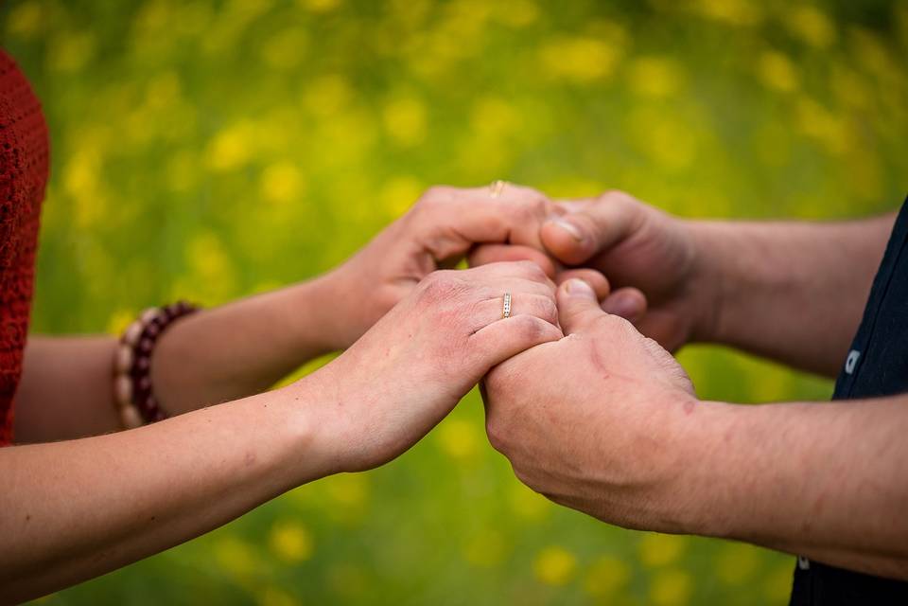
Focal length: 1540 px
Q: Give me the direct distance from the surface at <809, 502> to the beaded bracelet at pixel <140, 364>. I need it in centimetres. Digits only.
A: 36
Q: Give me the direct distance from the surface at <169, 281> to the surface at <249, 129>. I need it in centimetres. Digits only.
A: 9
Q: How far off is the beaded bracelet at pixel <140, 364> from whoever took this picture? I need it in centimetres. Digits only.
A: 74
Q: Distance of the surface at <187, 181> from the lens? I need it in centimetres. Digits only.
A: 82
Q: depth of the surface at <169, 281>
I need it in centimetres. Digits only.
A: 83
